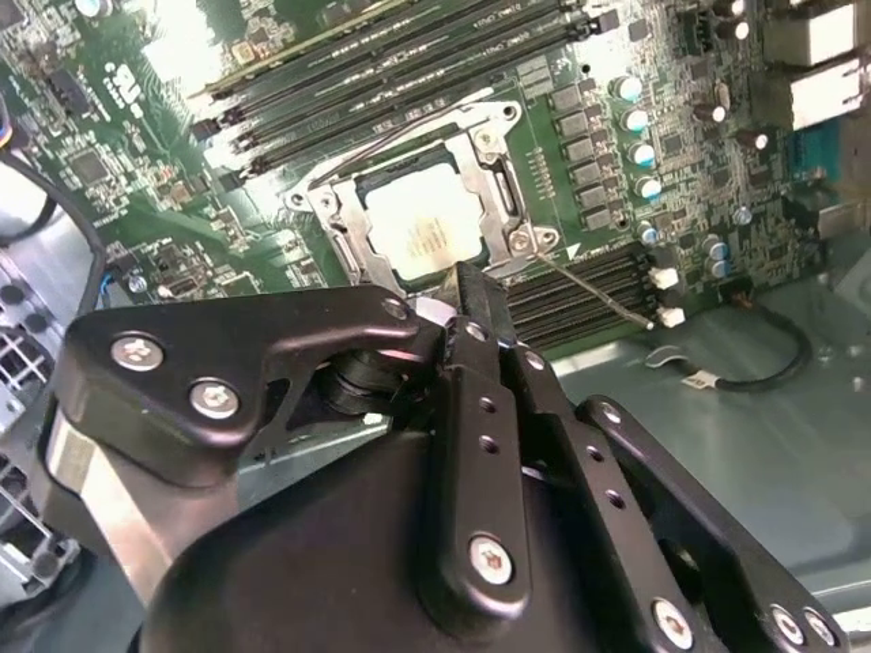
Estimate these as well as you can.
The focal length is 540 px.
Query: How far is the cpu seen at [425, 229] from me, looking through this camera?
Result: about 22.9 cm
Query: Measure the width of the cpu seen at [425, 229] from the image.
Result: about 4.9 cm
